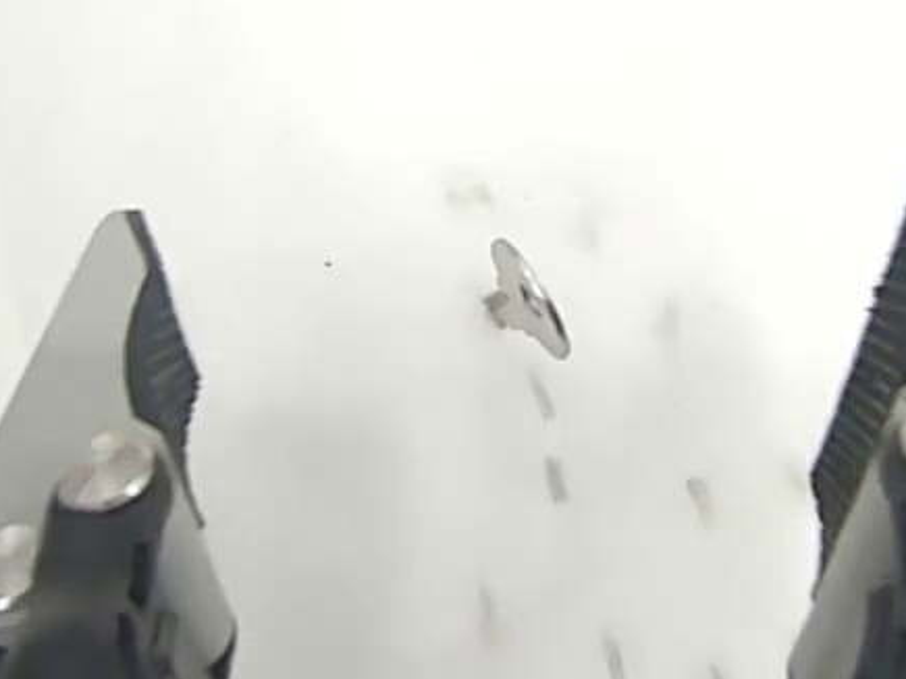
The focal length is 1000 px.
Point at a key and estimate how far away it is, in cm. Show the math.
Pixel: (535, 302)
Endpoints: (492, 268), (556, 358)
Size in the image = sqrt((556 - 492)**2 + (358 - 268)**2) = 110 px
Actual size ~ 1.9 cm
Distance from the camera = focal length * actual size / size in the image = 1000 * 1.9 / 110 = 17.3 cm
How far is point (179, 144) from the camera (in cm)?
17.5
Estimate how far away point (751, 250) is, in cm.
17.8
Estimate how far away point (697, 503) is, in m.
0.166
